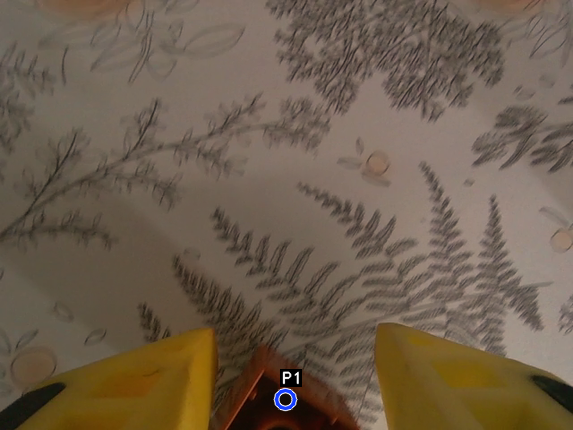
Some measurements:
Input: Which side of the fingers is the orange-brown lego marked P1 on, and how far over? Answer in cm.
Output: 0.3 cm left.
